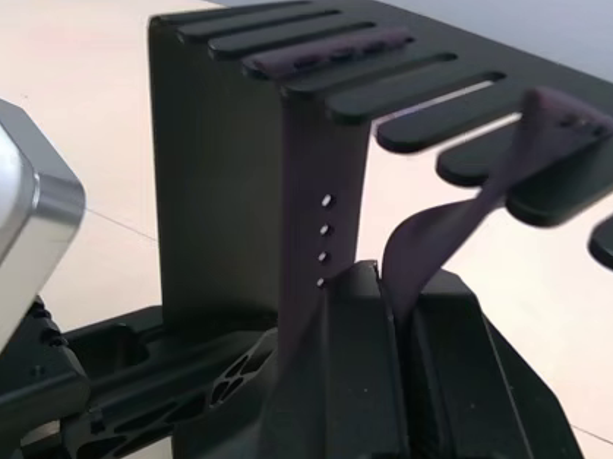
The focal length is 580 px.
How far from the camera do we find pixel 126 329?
0.16 meters

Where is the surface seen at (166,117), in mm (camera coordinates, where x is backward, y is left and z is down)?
(-112, 27, -22)

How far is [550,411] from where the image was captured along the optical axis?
2.53 inches

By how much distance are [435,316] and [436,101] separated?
2.9 cm

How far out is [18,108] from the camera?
0.10 m

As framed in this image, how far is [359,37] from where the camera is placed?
9.3 cm

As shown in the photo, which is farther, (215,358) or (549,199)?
(215,358)

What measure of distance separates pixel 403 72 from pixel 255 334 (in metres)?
0.10

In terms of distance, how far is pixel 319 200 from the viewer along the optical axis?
9.7 cm

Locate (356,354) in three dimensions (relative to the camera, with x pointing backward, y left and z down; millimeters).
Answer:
(-66, -6, 14)

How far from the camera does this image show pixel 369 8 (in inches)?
4.20

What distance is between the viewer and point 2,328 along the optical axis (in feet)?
0.30

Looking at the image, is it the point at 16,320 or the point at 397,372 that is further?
the point at 16,320

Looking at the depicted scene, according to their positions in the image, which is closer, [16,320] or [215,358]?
[16,320]

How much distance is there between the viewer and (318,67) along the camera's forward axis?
3.31 inches

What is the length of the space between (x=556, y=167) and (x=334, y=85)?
31 millimetres
